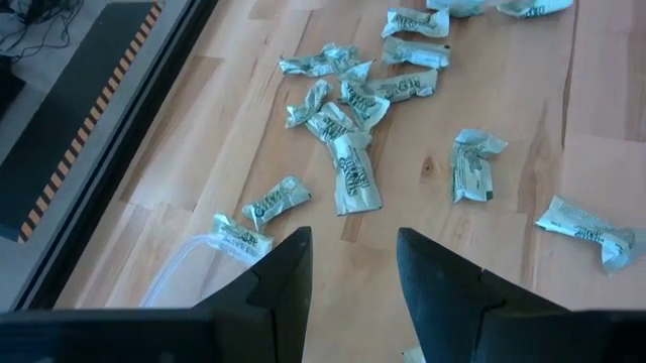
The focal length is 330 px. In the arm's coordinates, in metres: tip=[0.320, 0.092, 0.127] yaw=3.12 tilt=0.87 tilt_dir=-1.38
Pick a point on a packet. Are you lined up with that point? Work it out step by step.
Packet: pixel (476, 145)
Spot straight below the gripper: (387, 298)
Gap right in the picture ~ 0.071 m
Gap up in the picture ~ 0.094 m
Picture right, in the arm's axes = (cos(yaw), sin(yaw)) = (cos(3.12), sin(3.12)) = (-1.000, 0.022)
Picture up, in the arm's axes = (-sin(yaw), cos(yaw)) = (-0.022, -1.000)
Move = gap right * picture right + gap up * picture up = 0.071 * (-1.000, 0.022) + 0.094 * (-0.022, -1.000) = (-0.073, -0.092) m
Goal = tip + move = (0.320, 0.092) + (-0.073, -0.092) = (0.247, 0.000) m
Length of the move = sqrt((-0.073)**2 + (-0.092)**2) = 0.117 m
Lined up (within 0.02 m)? 0.117 >= 0.02, so no
